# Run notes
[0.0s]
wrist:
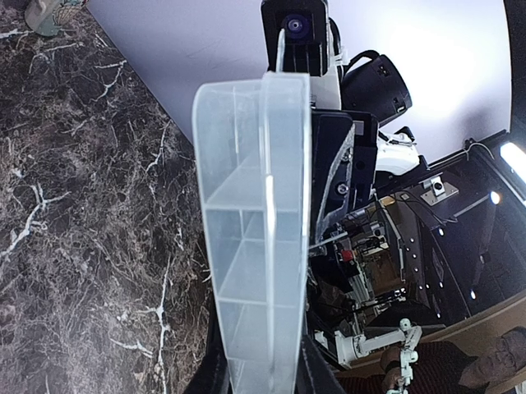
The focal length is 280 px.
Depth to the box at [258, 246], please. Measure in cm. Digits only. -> 6.3
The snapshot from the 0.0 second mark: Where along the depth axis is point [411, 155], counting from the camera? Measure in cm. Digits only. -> 38.4
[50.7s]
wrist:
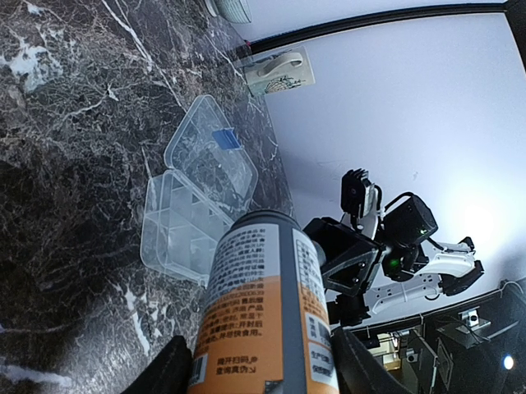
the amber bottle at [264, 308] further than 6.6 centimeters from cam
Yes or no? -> Yes
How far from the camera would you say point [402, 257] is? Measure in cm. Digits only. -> 39.5
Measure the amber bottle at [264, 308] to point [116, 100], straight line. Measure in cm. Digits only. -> 15.0
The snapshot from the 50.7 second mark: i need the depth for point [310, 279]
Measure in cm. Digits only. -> 10.5
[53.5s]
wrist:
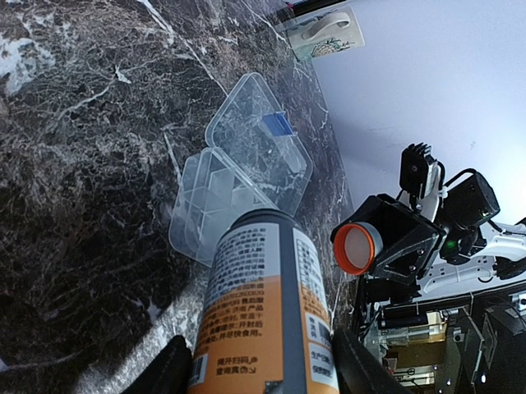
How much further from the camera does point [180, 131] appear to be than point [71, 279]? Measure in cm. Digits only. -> 7.9
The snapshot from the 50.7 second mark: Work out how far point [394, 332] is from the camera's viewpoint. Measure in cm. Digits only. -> 84.7
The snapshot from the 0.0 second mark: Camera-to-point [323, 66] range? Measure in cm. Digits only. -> 14.8
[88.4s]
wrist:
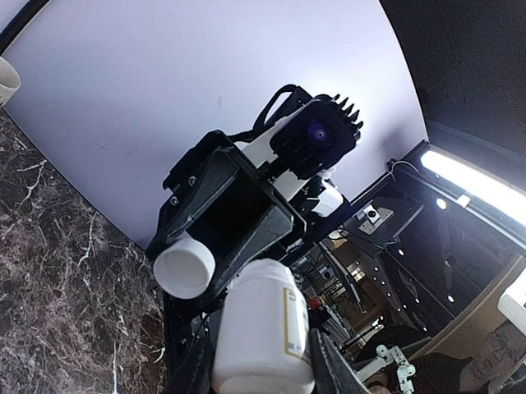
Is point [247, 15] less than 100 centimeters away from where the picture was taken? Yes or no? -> Yes
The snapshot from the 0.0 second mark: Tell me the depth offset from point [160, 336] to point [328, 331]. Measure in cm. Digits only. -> 65.9
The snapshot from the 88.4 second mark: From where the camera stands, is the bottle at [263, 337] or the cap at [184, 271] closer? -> bottle
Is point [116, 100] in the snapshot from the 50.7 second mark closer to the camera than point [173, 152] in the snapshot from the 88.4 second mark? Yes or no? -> Yes
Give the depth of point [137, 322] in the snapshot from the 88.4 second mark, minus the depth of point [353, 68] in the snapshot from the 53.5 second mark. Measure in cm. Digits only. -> -21.9
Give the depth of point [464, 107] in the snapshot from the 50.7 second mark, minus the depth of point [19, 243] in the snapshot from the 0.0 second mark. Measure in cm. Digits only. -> 46.1
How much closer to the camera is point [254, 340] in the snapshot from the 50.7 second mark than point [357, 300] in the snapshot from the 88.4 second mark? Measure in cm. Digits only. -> 73.1
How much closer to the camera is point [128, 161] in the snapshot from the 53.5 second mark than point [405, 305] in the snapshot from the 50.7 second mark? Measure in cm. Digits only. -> 71.2
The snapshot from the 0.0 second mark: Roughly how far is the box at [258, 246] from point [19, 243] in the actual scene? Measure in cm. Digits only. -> 29.3
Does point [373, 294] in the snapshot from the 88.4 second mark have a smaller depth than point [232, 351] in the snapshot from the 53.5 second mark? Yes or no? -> No
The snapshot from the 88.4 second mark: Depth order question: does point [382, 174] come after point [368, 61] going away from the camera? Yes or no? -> Yes
